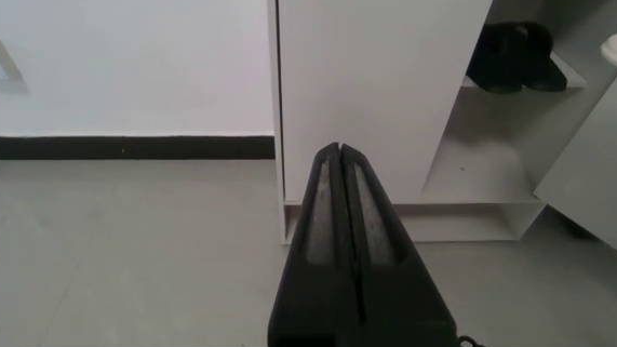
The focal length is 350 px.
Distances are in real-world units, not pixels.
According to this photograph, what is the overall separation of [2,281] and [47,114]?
353mm

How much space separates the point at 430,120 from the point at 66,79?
0.71 metres

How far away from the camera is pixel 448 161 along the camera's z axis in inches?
27.94

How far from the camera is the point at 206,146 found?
0.84 m

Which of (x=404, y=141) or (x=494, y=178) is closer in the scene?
(x=404, y=141)

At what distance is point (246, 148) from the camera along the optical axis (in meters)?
0.85

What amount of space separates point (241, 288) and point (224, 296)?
3.4 cm

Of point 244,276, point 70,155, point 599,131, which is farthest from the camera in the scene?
point 70,155

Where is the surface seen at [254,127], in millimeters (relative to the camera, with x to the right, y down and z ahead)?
(-125, -108, 823)

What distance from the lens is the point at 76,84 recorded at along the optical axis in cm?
73.4

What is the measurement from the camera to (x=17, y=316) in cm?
62.4

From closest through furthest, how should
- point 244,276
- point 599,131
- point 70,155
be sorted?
point 599,131, point 244,276, point 70,155

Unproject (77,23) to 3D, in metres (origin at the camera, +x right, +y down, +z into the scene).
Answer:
(-0.424, -0.275, 0.647)

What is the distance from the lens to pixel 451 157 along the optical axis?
71.7cm

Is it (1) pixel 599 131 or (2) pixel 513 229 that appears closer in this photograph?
(1) pixel 599 131

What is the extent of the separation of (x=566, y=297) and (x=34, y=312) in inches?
38.72

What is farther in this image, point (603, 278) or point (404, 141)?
point (603, 278)

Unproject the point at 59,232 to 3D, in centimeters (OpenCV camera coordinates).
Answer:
(-51.3, 12.3, 73.3)

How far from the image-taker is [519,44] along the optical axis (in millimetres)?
575

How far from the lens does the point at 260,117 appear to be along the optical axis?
0.80 meters

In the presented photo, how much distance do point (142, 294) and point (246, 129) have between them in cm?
40.3

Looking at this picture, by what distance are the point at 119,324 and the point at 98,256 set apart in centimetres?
15.4

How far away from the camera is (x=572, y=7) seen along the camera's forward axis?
0.58 metres
